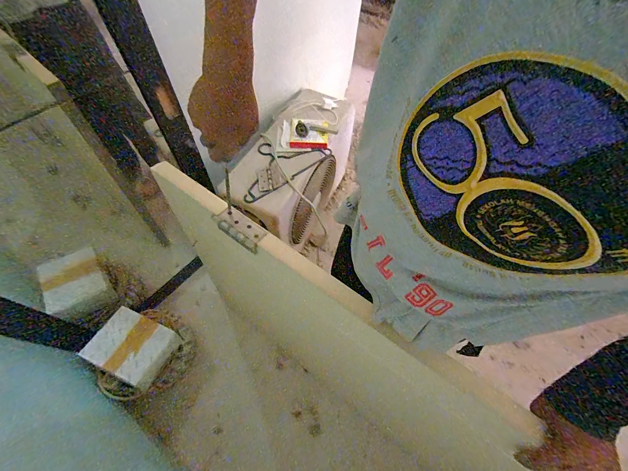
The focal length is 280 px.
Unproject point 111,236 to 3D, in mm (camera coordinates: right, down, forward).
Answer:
(-842, 6, 1186)

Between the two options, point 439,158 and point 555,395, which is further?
point 555,395

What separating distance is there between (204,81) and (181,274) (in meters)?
1.089

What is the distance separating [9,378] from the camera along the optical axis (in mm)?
817

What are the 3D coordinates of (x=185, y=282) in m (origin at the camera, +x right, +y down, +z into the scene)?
(-0.582, 0.212, 1.284)

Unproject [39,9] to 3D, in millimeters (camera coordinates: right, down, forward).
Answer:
(-774, -635, 801)

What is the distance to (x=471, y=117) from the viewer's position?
0.190 metres

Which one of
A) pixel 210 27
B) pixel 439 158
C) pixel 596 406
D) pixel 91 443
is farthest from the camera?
pixel 91 443

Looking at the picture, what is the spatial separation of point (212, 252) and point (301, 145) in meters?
0.697

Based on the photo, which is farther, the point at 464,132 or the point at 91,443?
the point at 91,443

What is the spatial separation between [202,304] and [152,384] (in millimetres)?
320

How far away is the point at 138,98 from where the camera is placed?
103.3 centimetres

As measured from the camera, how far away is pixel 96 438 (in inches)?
34.37

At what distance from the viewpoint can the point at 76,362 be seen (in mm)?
922

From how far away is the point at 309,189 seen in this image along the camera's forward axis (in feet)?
3.418

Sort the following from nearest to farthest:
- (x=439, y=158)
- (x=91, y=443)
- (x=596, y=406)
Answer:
(x=439, y=158)
(x=596, y=406)
(x=91, y=443)

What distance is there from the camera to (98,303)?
3.503ft

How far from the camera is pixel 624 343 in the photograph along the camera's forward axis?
1.199 ft

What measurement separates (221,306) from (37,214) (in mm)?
768

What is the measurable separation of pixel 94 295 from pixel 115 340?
0.805ft

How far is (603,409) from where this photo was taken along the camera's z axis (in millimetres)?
368

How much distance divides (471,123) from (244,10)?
0.298 meters

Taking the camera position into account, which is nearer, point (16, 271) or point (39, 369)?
point (39, 369)
